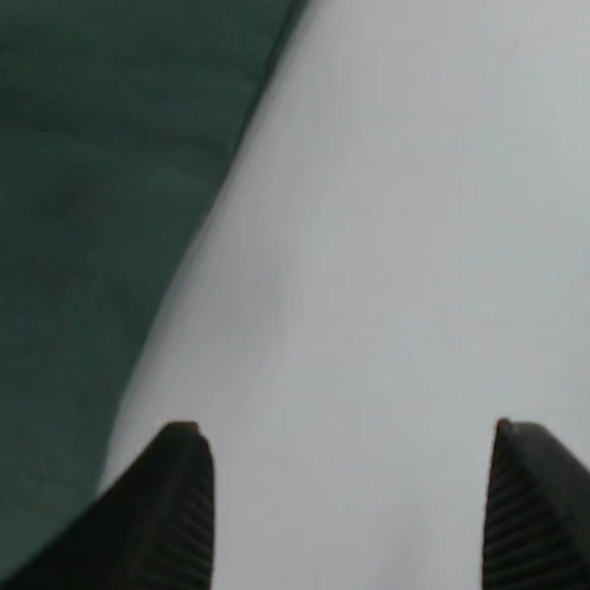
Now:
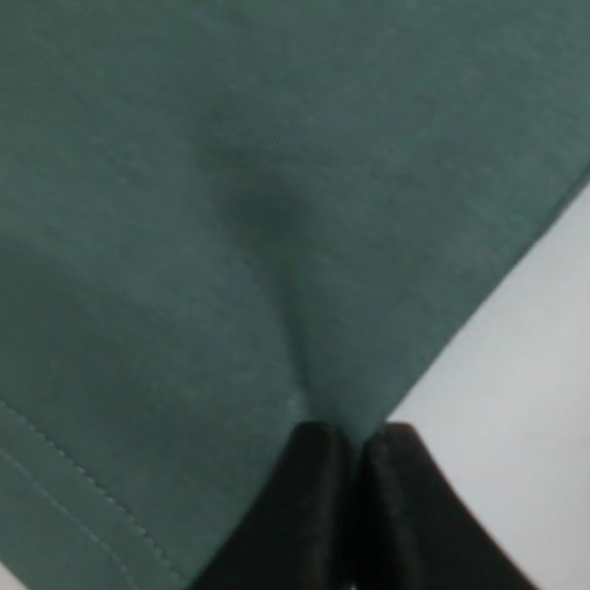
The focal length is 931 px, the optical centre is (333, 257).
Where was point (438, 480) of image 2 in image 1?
on the gripper
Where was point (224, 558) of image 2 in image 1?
on the gripper
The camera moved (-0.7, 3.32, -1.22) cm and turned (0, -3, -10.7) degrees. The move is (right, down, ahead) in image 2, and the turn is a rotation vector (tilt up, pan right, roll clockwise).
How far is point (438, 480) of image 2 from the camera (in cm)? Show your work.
Same point in image 1: it moves with the camera, so can't triangulate
Depth by eye ≈ 9.9 cm
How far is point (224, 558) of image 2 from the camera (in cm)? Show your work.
Same point in image 1: it moves with the camera, so can't triangulate
Depth by eye ≈ 8.3 cm
